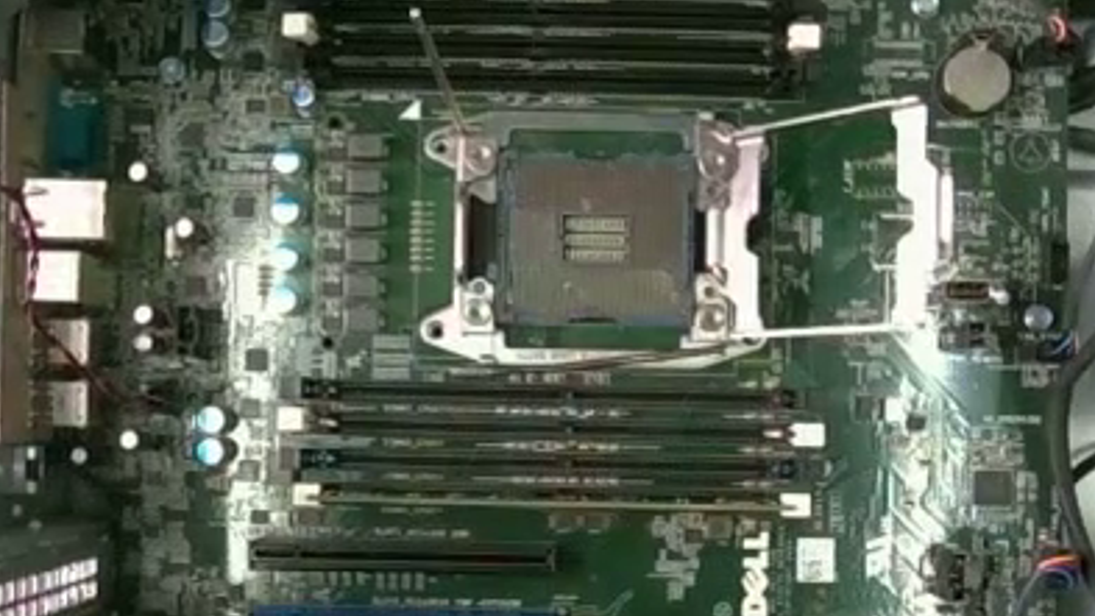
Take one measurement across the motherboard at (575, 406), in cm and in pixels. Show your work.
True size ≈ 28.7 cm
Opposite edges: (89, 416), (1039, 398)
Size in pixels = √((1039 - 89)² + (416 - 398)²) = 950 px
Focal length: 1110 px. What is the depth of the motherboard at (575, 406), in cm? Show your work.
Depth = focal length × true size / size in pixels = 1110 × 28.7 / 950 = 33.5 cm
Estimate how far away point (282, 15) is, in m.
0.319
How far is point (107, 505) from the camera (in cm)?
33.4
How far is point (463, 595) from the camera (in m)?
0.333
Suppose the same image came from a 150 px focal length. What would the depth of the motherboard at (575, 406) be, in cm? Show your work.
Depth = focal length × true size / size in pixels = 150 × 28.7 / 950 = 4.5 cm
